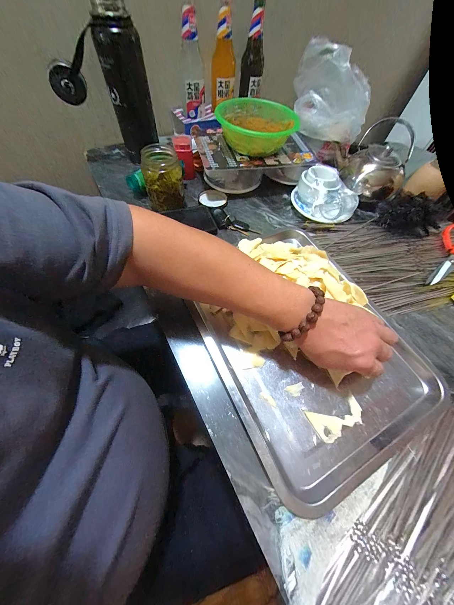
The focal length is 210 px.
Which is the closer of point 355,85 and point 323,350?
point 323,350

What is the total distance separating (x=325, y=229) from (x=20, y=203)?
0.486 meters

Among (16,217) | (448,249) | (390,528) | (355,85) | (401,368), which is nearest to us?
(16,217)

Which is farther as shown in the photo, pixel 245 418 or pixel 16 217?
pixel 245 418

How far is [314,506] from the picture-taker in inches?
9.02

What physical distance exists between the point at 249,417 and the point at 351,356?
0.485ft

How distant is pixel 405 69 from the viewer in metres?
0.953

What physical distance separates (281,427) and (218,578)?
326mm

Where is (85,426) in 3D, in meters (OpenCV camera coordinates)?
(-0.145, 0.127, 0.215)

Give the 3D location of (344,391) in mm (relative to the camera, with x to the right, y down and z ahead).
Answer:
(168, 128, 300)

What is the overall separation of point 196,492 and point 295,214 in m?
0.603

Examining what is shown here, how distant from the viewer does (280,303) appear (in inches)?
9.51

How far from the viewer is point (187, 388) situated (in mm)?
404

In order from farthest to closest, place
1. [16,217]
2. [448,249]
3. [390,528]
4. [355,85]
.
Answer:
[355,85]
[448,249]
[390,528]
[16,217]

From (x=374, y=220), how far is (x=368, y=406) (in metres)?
0.392

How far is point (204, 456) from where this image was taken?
396 mm

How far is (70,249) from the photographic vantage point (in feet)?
0.623

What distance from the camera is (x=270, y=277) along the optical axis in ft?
0.811

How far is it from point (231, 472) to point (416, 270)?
477mm

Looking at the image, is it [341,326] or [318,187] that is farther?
[318,187]

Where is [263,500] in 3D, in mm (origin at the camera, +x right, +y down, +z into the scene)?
(42, 226, 240)

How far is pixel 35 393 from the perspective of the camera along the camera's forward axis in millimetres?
179

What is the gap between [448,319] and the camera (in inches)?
14.66
